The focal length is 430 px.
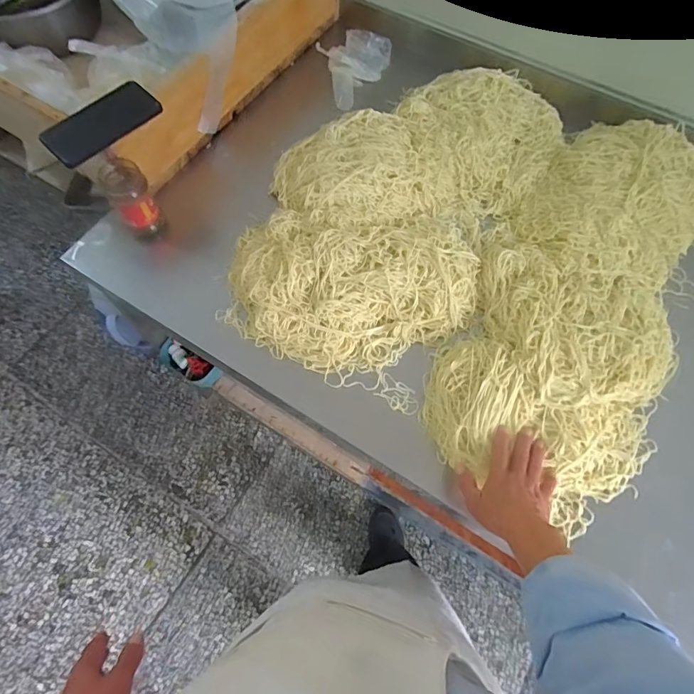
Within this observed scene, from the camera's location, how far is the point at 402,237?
68.8 centimetres

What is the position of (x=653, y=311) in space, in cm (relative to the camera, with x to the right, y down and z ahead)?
(47.5, -5.5, 67.0)

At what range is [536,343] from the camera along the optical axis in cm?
61.7

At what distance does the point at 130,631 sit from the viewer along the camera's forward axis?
3.828 ft

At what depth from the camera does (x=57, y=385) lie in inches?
57.23

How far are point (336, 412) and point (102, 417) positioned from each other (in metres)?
0.93

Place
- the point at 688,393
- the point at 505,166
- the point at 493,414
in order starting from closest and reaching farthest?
the point at 493,414
the point at 688,393
the point at 505,166

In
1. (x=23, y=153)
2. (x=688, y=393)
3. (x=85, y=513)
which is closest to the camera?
(x=688, y=393)

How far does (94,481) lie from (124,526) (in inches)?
6.79

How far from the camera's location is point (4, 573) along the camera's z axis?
1.22 m

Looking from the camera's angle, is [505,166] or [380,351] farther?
[505,166]

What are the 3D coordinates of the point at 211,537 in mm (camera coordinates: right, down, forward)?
(-395, 555, 1263)

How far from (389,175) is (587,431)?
1.635 ft

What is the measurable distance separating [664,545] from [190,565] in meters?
1.15

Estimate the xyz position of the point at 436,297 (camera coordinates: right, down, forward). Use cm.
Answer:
(13.9, -7.6, 66.7)

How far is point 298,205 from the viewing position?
73.6cm

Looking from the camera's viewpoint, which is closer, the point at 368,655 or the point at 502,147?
the point at 368,655

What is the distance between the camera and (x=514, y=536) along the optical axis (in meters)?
0.45

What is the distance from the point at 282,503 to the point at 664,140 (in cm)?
124.6

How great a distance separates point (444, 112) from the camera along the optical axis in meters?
0.81

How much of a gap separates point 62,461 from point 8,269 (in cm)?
82.7

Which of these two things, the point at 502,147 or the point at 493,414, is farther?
the point at 502,147

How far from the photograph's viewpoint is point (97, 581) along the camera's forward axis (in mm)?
1217
